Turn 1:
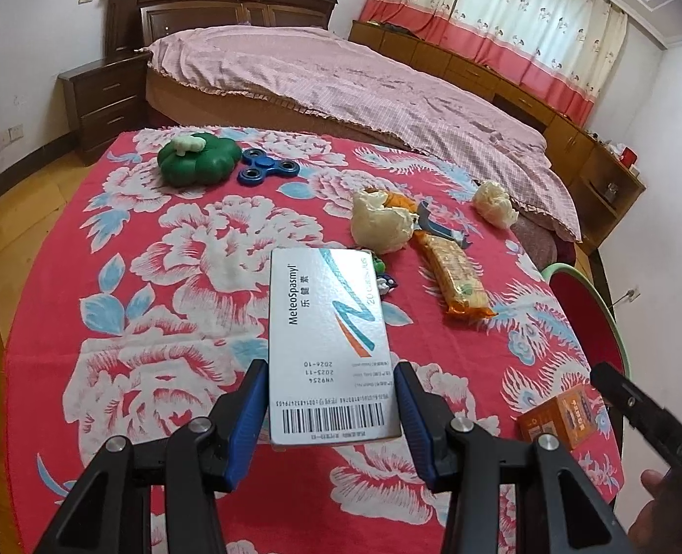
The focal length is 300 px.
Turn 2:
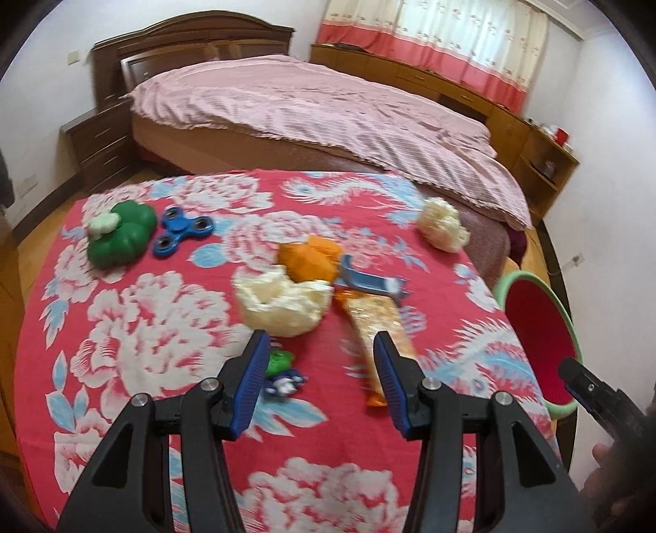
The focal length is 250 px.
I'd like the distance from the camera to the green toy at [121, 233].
Estimated at 18.8 centimeters.
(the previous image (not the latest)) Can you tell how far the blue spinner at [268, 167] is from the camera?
Maybe 30.9 centimeters.
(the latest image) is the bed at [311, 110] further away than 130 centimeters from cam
No.
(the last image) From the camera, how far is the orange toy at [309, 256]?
21.1 centimeters from the camera.
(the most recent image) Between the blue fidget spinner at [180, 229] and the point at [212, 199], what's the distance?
Roughly 7.1 centimeters.
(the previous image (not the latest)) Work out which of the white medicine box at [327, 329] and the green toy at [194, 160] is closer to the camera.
The white medicine box, by the look of it.
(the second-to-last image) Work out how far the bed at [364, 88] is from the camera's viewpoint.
Depth: 88.0 centimeters.
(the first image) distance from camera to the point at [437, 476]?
I'd estimate 6.2 centimeters.
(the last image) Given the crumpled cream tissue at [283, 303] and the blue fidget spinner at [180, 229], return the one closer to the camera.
That's the crumpled cream tissue.
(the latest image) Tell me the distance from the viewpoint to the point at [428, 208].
Close to 27.6 centimeters.
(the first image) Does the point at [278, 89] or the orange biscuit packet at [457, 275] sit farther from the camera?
That would be the point at [278, 89].
